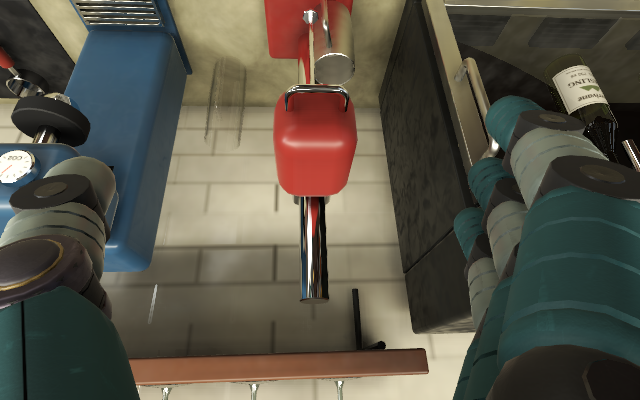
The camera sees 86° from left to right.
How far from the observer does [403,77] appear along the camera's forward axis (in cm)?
64.9

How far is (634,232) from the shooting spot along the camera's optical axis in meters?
0.082

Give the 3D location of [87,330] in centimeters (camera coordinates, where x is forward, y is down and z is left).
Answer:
(9.8, 3.7, 6.7)

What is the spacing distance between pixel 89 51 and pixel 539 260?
765 mm

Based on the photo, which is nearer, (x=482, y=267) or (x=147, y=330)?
(x=482, y=267)

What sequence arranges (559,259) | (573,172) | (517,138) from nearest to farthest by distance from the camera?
1. (559,259)
2. (573,172)
3. (517,138)

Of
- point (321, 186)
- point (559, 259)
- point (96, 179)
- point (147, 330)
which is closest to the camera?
point (559, 259)

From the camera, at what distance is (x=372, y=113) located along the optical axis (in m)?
0.889

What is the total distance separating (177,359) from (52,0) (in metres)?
0.664

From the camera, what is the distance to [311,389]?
59.9 cm

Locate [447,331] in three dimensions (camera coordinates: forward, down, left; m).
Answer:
(0.571, 0.220, -0.213)

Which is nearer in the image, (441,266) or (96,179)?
(96,179)

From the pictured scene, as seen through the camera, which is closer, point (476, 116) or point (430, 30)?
point (476, 116)

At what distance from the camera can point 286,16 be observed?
62.5 cm

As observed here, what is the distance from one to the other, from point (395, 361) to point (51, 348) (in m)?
0.406

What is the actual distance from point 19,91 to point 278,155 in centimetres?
75.7

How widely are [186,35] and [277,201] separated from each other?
15.10 inches

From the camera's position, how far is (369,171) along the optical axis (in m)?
0.808

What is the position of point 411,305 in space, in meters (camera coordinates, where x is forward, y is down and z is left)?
(0.610, 0.188, -0.163)

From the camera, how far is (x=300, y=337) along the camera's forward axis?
636 millimetres

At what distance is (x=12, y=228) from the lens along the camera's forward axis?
0.440 feet

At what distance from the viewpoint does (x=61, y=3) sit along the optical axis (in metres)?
0.620

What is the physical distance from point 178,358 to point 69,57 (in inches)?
26.84
